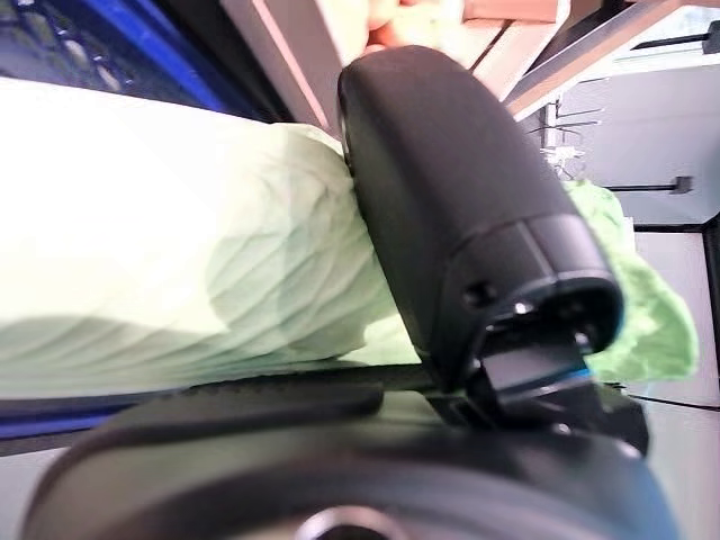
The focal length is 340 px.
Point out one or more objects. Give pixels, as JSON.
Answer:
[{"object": "cabbage", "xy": [169, 281]}]

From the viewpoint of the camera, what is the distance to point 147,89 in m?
0.29

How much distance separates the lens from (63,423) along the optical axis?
210mm

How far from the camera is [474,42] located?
41.2 cm
